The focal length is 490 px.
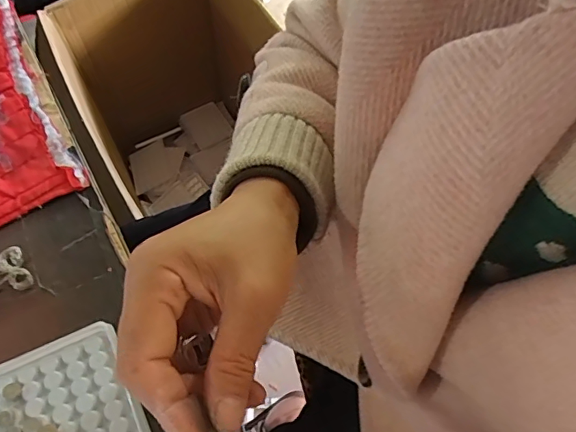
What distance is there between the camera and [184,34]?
3.308ft

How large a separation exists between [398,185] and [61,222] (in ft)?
0.926

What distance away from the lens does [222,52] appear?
43.73 inches

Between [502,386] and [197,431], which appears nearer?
[197,431]

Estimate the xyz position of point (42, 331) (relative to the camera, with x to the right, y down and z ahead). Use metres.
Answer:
(-0.186, 0.087, 0.344)

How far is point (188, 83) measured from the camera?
3.705 feet

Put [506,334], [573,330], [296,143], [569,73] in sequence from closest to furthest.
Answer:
[569,73] → [573,330] → [506,334] → [296,143]

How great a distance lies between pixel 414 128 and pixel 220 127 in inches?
40.95

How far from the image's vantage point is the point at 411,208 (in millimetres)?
219

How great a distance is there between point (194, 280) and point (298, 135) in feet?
0.399

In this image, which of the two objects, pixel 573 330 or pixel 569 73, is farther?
pixel 573 330

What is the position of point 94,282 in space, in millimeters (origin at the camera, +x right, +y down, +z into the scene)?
(-152, 51, 360)

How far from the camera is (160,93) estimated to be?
3.612 ft

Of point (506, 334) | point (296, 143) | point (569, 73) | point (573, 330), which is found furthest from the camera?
point (296, 143)

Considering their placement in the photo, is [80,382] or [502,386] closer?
[502,386]

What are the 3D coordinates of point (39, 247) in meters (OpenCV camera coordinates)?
(-0.202, 0.025, 0.369)

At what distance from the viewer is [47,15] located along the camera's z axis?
77.4 cm

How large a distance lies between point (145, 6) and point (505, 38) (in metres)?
0.850

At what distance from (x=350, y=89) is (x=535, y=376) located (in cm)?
15.4

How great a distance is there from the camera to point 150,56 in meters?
0.998

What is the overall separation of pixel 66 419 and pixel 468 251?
26.2 cm

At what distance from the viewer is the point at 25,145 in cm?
40.3

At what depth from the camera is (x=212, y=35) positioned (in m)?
1.054
